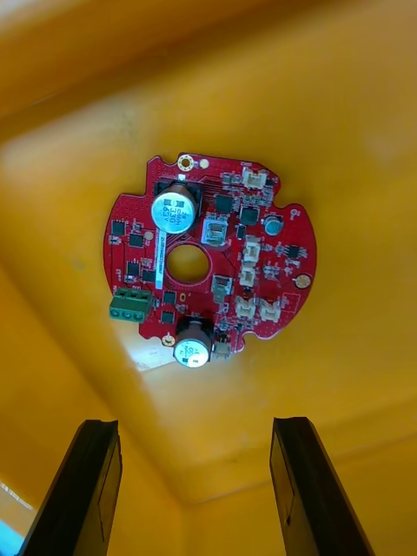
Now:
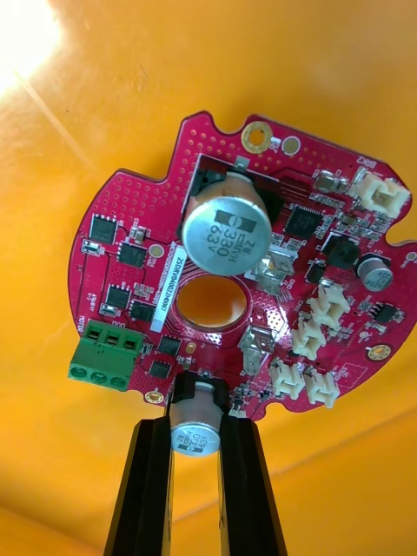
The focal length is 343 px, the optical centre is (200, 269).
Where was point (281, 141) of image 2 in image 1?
moved
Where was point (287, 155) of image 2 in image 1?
moved
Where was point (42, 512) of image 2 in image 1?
[159, 457]
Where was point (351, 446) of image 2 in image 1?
[406, 443]
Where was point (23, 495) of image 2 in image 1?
[156, 438]
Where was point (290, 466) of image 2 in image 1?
[355, 453]
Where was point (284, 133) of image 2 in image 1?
moved
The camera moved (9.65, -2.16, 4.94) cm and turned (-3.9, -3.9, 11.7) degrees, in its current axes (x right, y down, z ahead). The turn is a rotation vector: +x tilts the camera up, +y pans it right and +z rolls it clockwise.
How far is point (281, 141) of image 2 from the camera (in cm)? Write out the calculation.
Same point in image 1: it moved, so can't triangulate
Depth by eye ≈ 7.4 cm
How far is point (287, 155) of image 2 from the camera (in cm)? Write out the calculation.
Same point in image 1: it moved, so can't triangulate
Depth by eye ≈ 7.5 cm
